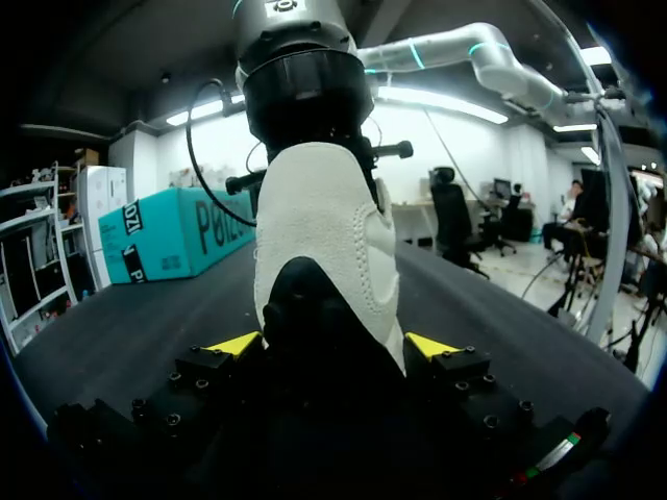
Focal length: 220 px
(1) Compare the depth of the point at (425, 93) and the point at (418, 126). Which is farther?
Solution: the point at (418, 126)
(2) Is the point at (225, 265) or is the point at (496, 144) the farther one from the camera?
Solution: the point at (496, 144)
(3) What is the direct line distance between the point at (291, 291) and the point at (417, 121)?
Solution: 3.90 metres
(4) depth from camera for the point at (417, 121)
Solution: 2.96 metres
(5) What distance separates the point at (464, 219) from the point at (425, 93)?
Solution: 2.25 metres
